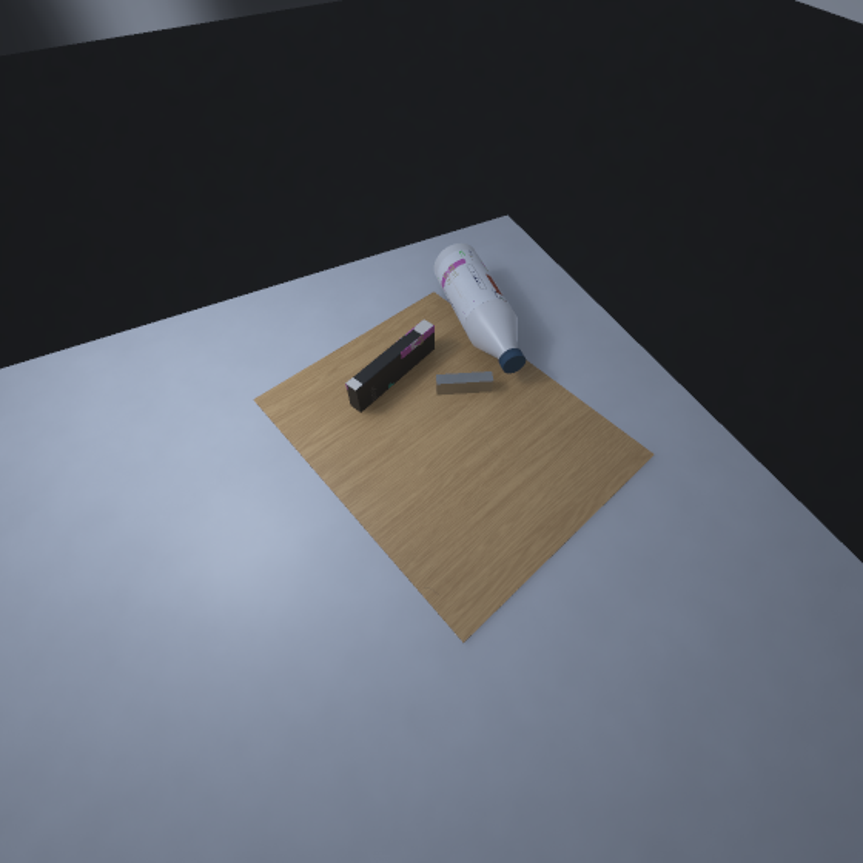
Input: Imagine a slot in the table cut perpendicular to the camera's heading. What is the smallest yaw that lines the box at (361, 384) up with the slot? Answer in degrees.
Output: ~50 degrees
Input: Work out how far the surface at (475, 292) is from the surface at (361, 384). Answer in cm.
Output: ~19.0 centimeters
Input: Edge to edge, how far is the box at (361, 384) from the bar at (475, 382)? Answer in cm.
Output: ~4.1 centimeters
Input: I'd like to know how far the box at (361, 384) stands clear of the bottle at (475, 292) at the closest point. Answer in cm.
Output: ~3.9 centimeters
